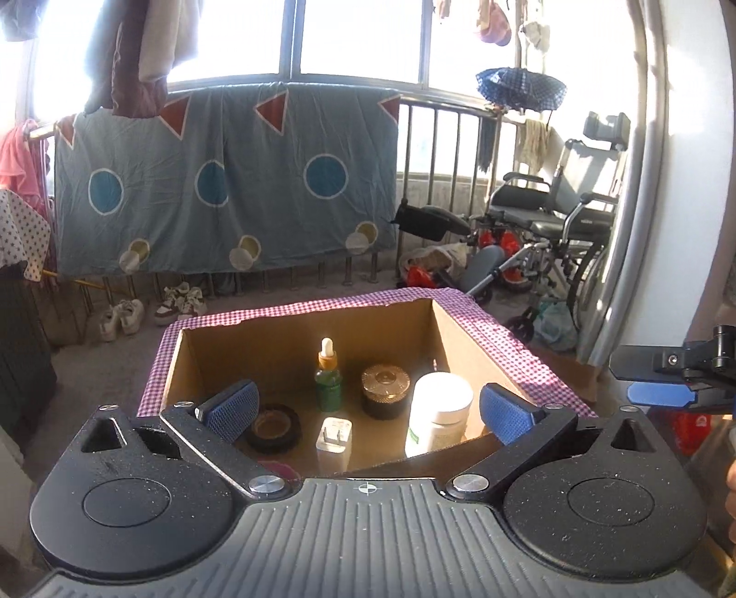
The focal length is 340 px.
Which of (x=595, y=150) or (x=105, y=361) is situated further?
(x=595, y=150)

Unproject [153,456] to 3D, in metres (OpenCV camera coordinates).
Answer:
(-0.049, 0.035, 0.062)

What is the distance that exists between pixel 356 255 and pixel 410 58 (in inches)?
45.26

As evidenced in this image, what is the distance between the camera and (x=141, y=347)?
3.942 feet

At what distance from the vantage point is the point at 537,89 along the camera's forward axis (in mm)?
1194

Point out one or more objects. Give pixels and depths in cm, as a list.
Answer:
- checked cloth (520, 349): 51.4 cm
- cardboard box (464, 354): 35.7 cm
- white jar (438, 412): 26.4 cm

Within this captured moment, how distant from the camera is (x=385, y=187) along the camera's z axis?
1.617 m

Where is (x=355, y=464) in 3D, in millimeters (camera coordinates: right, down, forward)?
(-15, 164, 326)

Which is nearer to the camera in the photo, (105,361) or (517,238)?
(105,361)

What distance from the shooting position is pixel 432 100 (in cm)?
151.1

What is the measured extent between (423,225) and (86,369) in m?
1.482

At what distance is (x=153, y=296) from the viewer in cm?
146.7

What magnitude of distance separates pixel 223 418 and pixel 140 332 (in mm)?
1530

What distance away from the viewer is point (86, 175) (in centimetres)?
108.1

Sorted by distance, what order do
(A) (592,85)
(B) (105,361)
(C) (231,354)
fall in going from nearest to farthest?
(C) (231,354) < (B) (105,361) < (A) (592,85)

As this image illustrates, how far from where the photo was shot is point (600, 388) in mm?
1049

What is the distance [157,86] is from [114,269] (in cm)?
88.0

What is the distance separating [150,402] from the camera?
37.0cm
